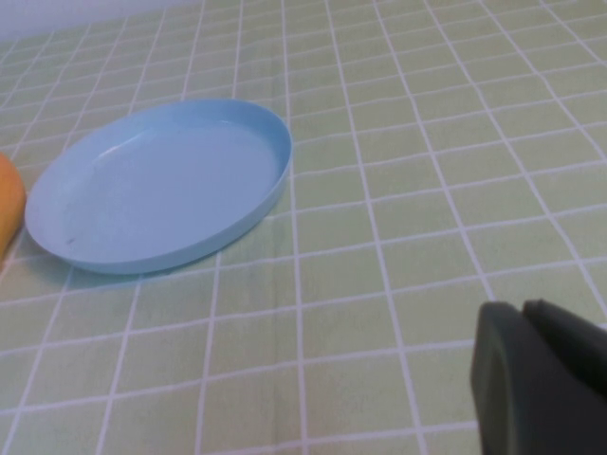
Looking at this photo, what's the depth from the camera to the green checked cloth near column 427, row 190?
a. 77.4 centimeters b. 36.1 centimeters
b.
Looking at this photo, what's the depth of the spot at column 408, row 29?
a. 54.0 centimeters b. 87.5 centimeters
a.
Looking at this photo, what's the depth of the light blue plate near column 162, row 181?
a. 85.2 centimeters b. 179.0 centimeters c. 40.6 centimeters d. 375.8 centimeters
c.
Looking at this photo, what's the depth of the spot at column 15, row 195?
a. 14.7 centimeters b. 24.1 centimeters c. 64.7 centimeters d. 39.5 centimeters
d.
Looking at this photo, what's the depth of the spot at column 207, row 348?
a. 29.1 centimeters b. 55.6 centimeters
a.
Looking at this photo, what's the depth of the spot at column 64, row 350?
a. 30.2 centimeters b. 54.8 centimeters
a.
